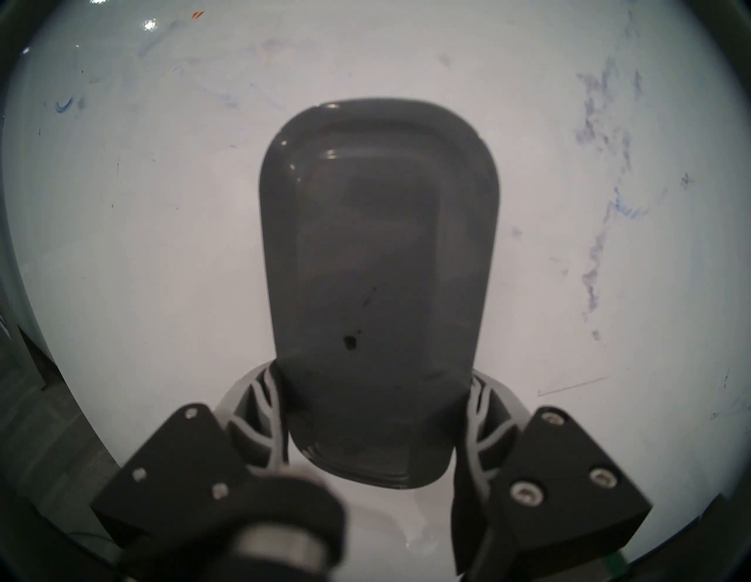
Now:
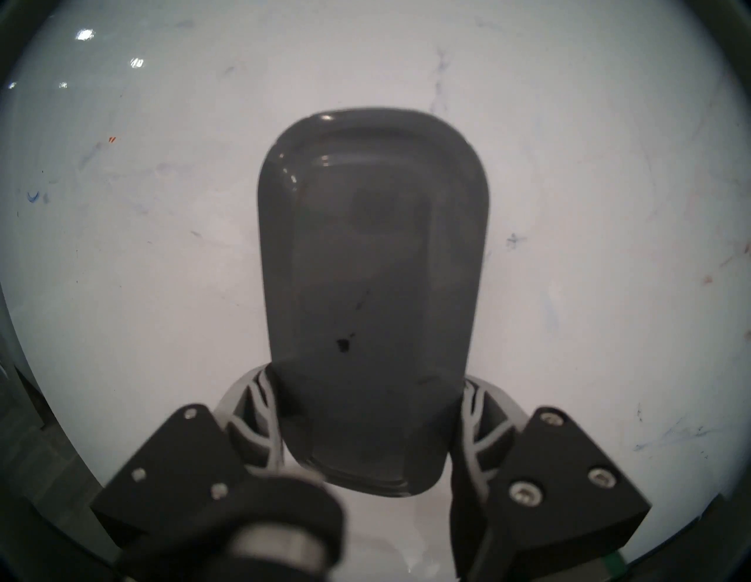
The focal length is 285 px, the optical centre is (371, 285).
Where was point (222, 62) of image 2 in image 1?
out of view
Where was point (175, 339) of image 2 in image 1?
[247, 276]
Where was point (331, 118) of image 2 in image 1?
moved
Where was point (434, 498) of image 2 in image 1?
hidden
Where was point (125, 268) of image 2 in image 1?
[189, 183]
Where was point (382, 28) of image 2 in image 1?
out of view
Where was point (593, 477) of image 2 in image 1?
on the gripper
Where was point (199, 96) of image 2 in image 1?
out of view
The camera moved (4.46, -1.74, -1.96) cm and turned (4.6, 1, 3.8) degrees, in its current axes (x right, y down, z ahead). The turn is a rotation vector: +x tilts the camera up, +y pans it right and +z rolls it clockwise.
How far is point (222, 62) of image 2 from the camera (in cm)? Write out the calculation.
Same point in image 1: out of view, so can't triangulate
Depth by eye ≈ 7.8 cm
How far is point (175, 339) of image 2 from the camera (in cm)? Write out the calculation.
Same point in image 1: (247, 276)
Lens distortion: too large to triangulate
Depth by eye ≈ 12.9 cm
